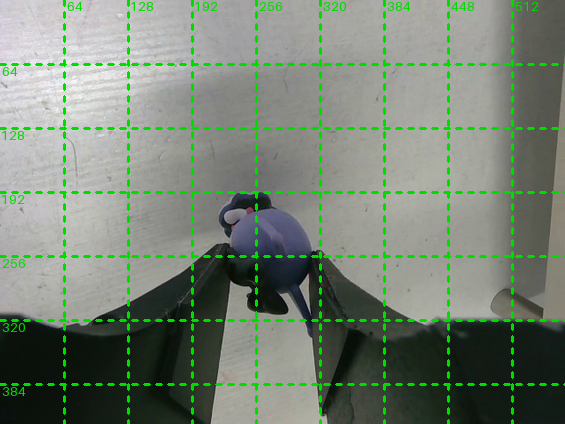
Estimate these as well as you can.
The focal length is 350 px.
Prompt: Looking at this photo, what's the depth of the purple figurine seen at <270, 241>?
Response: 13.2 cm

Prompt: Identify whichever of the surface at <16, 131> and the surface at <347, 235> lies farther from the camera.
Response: The surface at <347, 235>

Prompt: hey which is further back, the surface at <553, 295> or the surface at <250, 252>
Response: The surface at <553, 295>

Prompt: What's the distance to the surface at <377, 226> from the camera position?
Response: 23.6 cm

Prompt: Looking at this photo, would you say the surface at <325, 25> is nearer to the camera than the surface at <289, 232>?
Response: No

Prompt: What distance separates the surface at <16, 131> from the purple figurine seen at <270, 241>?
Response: 13.3 cm

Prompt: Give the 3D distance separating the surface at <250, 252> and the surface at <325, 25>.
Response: 13.2 cm

